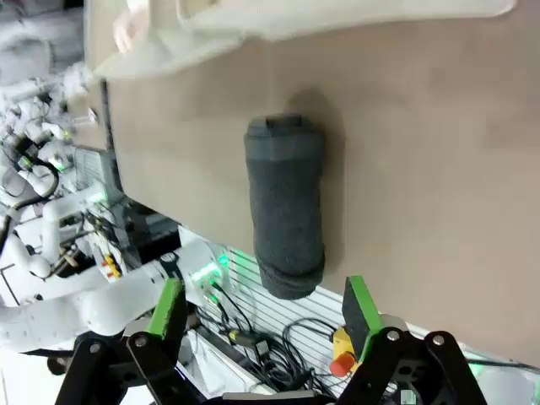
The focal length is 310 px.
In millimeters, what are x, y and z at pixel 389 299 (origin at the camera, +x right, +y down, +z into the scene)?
(133, 102, 316)

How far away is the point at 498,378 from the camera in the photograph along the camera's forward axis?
34.0 cm

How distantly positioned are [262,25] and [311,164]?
151 millimetres

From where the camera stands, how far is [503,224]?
8.19 inches

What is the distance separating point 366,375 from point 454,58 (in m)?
0.242

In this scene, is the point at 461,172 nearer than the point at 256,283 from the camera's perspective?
Yes

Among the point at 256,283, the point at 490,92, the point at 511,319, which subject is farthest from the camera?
the point at 256,283

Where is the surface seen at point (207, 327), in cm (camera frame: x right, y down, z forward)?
(-22.3, 42.4, 102.4)

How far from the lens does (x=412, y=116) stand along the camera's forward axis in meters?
0.244

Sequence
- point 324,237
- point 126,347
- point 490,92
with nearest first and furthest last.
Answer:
1. point 126,347
2. point 490,92
3. point 324,237

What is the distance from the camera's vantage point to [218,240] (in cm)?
53.5

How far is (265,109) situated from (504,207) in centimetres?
28.8

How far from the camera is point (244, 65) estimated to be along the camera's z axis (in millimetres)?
370

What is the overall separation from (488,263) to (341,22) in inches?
10.44

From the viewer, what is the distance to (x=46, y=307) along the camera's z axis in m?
0.549

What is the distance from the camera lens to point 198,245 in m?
0.808

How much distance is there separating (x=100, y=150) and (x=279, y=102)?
1520mm

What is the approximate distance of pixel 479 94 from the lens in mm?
194

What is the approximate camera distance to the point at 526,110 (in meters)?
0.168

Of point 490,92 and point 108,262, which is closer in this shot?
point 490,92

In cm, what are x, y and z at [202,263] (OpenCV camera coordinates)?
(-18.0, 14.5, 78.6)

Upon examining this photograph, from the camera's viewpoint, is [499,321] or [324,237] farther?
[324,237]

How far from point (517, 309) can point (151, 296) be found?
72.9 centimetres
